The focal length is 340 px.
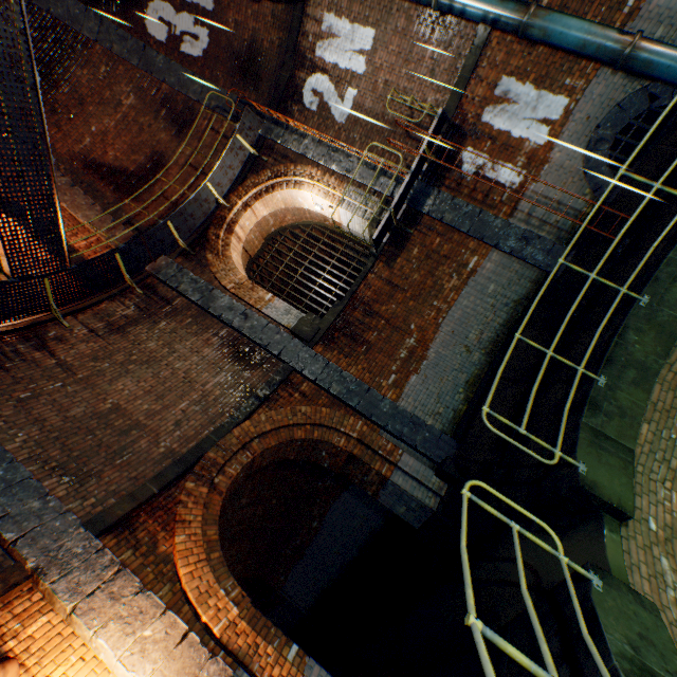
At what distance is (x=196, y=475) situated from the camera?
5961mm

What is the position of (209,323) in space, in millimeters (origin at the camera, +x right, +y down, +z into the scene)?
(-3358, -401, 8844)

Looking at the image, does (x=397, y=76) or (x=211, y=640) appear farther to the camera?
(x=397, y=76)

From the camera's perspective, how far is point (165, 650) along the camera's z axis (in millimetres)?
3859

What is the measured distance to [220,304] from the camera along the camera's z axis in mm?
8984

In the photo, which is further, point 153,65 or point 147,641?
point 153,65

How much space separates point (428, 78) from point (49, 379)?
10918 millimetres

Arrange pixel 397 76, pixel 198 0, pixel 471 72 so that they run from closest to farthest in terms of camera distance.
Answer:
pixel 471 72 → pixel 397 76 → pixel 198 0

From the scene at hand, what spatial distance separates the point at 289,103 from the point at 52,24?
22.5ft

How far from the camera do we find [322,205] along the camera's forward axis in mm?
10461

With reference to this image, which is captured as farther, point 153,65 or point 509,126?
point 153,65

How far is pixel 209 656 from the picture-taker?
400cm

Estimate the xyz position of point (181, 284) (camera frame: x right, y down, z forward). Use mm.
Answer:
(-4274, -1482, 9211)

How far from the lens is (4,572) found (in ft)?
12.6

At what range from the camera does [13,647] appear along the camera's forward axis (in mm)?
3438

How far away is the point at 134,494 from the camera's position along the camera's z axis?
5344mm

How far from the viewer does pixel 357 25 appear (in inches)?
344

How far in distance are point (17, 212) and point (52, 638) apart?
6.83 metres

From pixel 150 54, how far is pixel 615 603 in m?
15.3

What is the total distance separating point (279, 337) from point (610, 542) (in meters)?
7.00

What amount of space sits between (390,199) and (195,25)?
311 inches

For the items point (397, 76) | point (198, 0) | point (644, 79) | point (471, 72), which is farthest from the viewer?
point (198, 0)

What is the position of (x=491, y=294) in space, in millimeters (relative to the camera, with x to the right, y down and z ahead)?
(3965, -1139, 8781)
